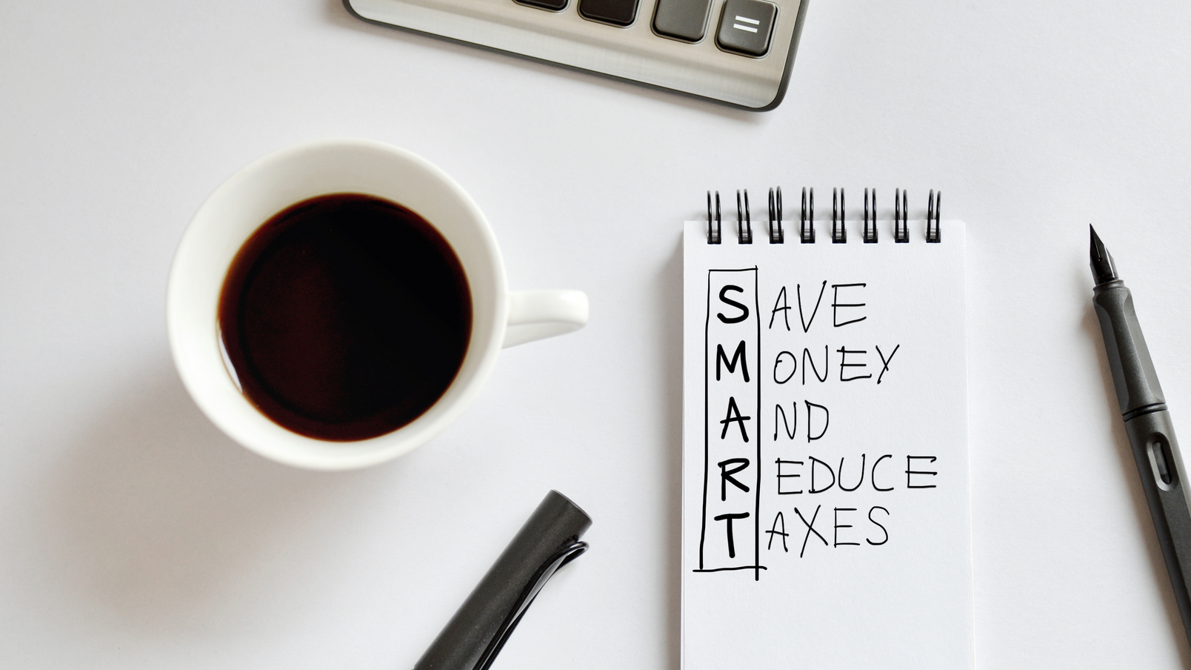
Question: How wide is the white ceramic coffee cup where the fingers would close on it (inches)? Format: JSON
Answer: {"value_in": 3.2}

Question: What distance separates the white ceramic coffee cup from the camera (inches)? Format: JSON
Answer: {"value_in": 12.5}

